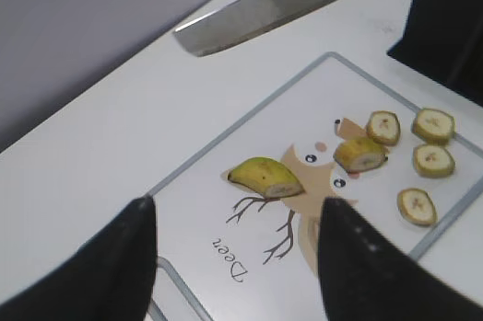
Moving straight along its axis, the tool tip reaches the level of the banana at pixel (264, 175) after twenty-nine centimetres.
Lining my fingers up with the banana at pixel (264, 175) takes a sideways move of three centimetres right.
